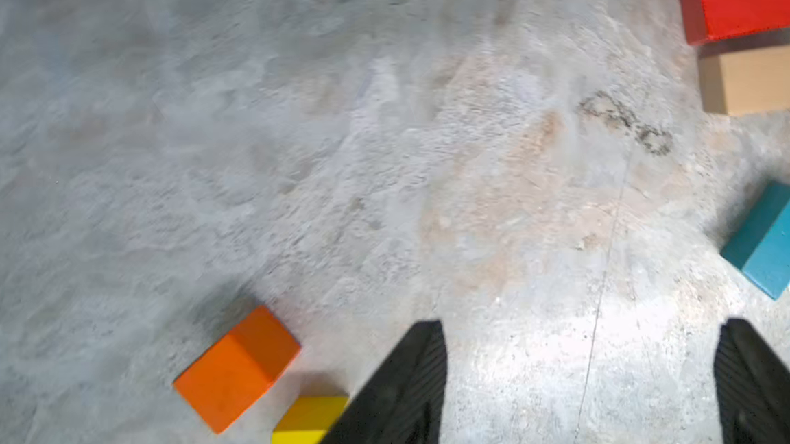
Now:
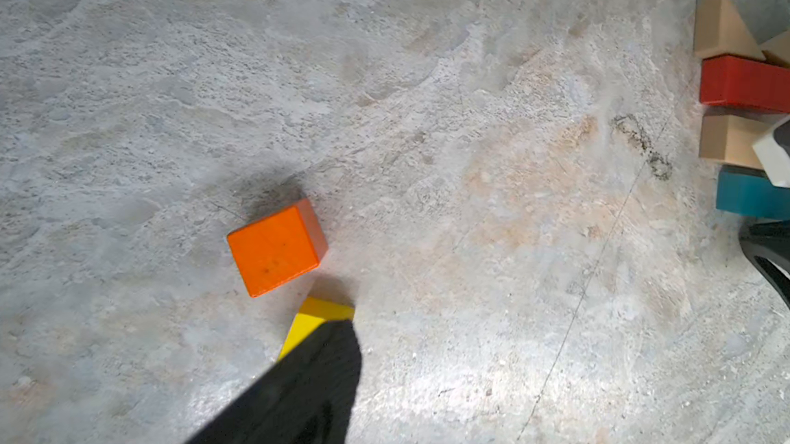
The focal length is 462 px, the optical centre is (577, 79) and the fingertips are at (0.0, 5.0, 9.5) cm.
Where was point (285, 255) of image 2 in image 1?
[234, 384]
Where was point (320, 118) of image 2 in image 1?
[248, 220]
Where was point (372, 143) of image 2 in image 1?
[310, 227]
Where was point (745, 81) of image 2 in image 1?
[733, 3]
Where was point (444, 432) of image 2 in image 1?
out of view
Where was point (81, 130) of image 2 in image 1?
[36, 308]
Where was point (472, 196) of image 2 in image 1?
[436, 248]
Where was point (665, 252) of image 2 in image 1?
[688, 237]
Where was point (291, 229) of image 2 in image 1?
[231, 357]
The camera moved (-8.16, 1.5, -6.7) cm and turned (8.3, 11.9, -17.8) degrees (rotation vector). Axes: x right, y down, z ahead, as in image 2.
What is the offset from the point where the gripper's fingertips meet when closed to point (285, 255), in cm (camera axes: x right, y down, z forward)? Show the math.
In image 1: (234, 384)
Lens distortion: small
Without the rotation = (234, 384) rotated by (-8.3, -11.9, 17.8) degrees = (-132, 397)
Shift in x = -132 − 285 = -417 px
Pixels from centre = -132 − 577 = -709 px
Depth = (focal length × move right − pixels from centre × move ahead) / shift = (462 × (-8.16) − (-709) × (-6.7)) / (-417) = (-3769.92 − 4750.3) / (-417) = -8520.22 / (-417) = 20.4 cm
Right of the camera ≈ -12.9 cm
Down from the camera ≈ 7.3 cm
From the fingertips = (right, down, depth) − fingertips = (-12.9, 7.3, 20.4) − (0.0, 5.0, 9.5) = (-12.9, 2.3, 10.9) cm
Would the fingertips close on that exact spot? no
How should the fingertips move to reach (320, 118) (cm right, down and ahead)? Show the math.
In image 1: (248, 220)
Lens distortion: small
Without the rotation = (248, 220) rotated by (-8.3, -11.9, 17.8) degrees = (5, 179)
Shift in x = 5 − 320 = -315 px
Pixels from centre = 5 − 577 = -572 px
Depth = (focal length × move right − pixels from centre × move ahead) / shift = (462 × (-8.16) − (-572) × (-6.7)) / (-315) = (-3769.92 − 3832.4) / (-315) = -7602.32 / (-315) = 24.1 cm
Right of the camera = (x − centre x) × depth / focal length = (320 − 577) × 24.1 / 462 = -13.4 cm
Down from the camera = (y − centre y) × depth / focal length = (118 − 79) × 24.1 / 462 = 2.0 cm
From the fingertips = (right, down, depth) − fingertips = (-13.4, 2.0, 24.1) − (0.0, 5.0, 9.5) = (-13.4, -3.0, 14.6) cm
Would the fingertips close on that exact spot? no
